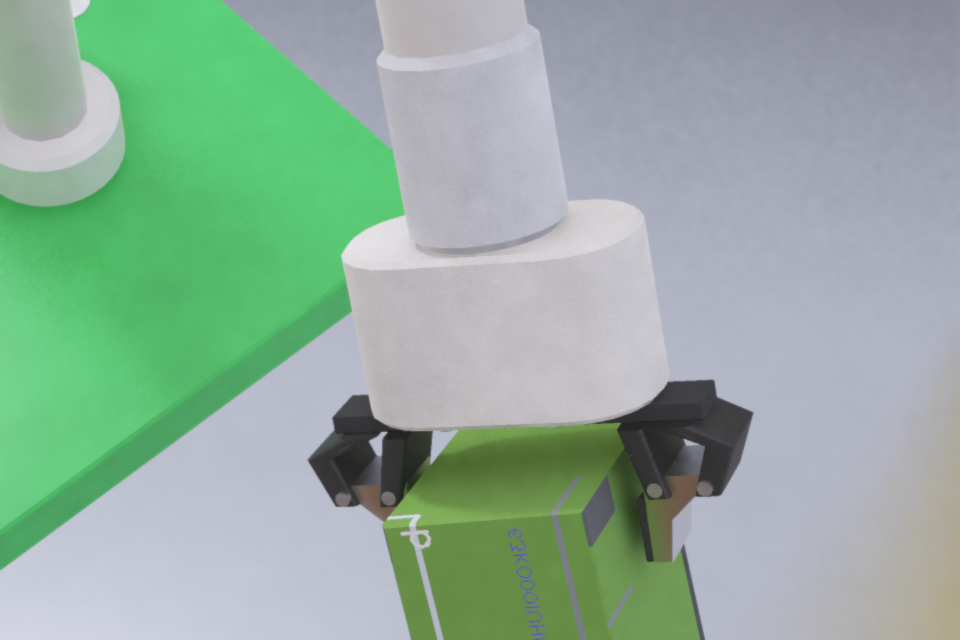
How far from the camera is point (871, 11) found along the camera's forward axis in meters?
2.617

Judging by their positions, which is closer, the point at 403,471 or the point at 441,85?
the point at 441,85

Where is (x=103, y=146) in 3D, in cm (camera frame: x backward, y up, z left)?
(-132.2, 8.2, 17.7)

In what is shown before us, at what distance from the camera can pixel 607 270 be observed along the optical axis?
0.788m

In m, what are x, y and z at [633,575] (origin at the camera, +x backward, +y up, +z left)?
(-0.827, -0.075, -0.045)

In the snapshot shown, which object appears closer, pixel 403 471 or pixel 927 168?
pixel 403 471

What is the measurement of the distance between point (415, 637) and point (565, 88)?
1.766 m

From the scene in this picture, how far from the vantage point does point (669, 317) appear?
241.9cm

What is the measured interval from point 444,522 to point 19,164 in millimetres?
560

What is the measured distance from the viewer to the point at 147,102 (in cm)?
137.6

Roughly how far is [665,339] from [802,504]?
19.5 cm

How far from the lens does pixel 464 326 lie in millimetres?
799

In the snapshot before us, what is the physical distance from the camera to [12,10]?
124.1 cm

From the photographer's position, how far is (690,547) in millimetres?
2290

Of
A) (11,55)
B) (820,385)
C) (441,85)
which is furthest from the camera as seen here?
(820,385)

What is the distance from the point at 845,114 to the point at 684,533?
1754 millimetres

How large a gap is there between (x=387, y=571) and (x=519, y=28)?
1.519 metres

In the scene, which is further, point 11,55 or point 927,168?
point 927,168

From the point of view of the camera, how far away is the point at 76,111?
1314mm

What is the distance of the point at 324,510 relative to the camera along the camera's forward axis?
7.568 feet

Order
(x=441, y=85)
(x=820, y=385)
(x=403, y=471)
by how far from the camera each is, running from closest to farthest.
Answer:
(x=441, y=85)
(x=403, y=471)
(x=820, y=385)

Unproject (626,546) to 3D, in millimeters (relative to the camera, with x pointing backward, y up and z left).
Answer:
(-824, -66, -43)

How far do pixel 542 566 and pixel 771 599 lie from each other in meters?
1.484
